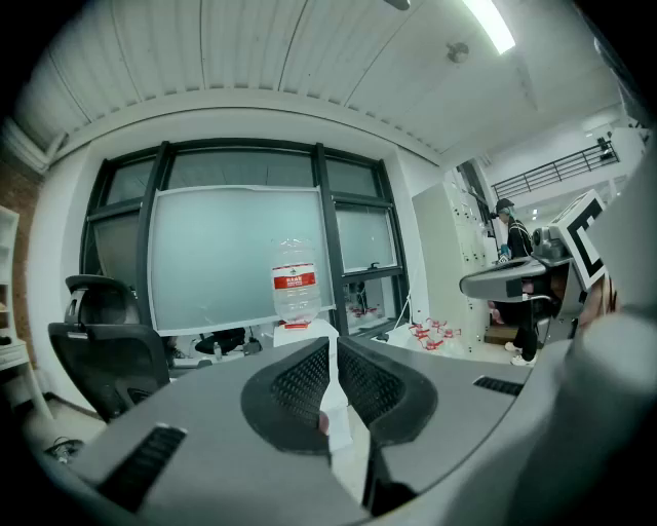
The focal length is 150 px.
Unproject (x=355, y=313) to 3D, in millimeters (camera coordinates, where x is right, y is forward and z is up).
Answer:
(328, 1900, -649)

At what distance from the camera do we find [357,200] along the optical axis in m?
1.57

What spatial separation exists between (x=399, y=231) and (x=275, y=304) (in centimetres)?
164.1

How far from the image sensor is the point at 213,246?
1073 millimetres

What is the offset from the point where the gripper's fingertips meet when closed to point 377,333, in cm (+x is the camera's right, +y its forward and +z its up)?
(49.5, 141.7, -69.7)

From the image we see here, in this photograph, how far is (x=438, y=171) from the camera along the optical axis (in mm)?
2120

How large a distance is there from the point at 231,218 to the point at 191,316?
2.852ft

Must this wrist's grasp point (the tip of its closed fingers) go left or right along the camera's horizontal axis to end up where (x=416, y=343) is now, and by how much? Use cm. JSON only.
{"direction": "right", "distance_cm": 70.3}

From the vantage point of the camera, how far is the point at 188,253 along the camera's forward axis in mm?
983

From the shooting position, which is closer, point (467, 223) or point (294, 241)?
point (294, 241)

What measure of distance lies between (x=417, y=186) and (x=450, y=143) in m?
1.30

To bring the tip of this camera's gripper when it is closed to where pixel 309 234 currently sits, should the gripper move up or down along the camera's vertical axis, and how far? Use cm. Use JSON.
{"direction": "up", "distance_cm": 31.5}

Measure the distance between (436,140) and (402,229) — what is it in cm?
170.6

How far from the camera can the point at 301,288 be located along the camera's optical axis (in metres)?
0.68

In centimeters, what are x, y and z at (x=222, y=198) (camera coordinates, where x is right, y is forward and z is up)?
(-93.0, 112.9, 55.5)

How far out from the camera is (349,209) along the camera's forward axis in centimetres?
161.8

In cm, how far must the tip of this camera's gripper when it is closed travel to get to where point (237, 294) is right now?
126.9

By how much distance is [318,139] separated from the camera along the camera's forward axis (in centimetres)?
143.0

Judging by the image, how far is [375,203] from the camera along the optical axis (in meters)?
1.68

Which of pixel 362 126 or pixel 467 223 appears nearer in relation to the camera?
pixel 467 223

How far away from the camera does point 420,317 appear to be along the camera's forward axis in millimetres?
1448

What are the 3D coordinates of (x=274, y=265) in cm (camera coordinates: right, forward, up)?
(-25.6, 69.5, -1.3)

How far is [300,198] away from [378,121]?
145.5 centimetres

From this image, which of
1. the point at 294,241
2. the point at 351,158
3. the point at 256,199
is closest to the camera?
the point at 294,241

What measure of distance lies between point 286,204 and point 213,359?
5.366 feet

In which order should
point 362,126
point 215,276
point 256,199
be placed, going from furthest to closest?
point 362,126 → point 256,199 → point 215,276

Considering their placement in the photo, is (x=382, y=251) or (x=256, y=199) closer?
(x=256, y=199)
